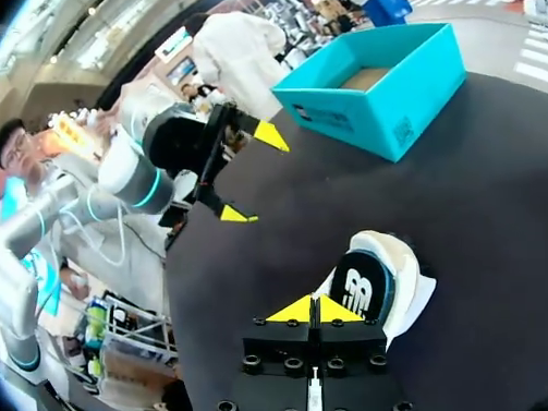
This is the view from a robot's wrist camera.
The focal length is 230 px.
* **distance from camera to pixel 210,291:** 490 millimetres
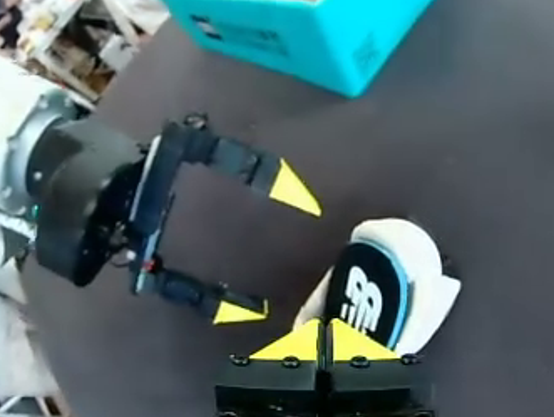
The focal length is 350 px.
* **distance from camera to pixel 66,252:** 146 millimetres
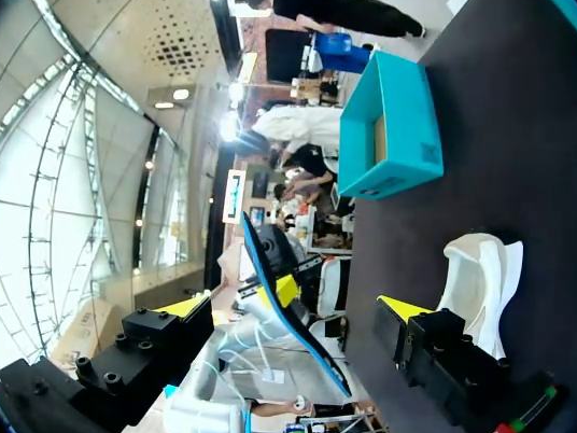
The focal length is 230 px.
* **distance from camera to pixel 127,297:** 4454 millimetres
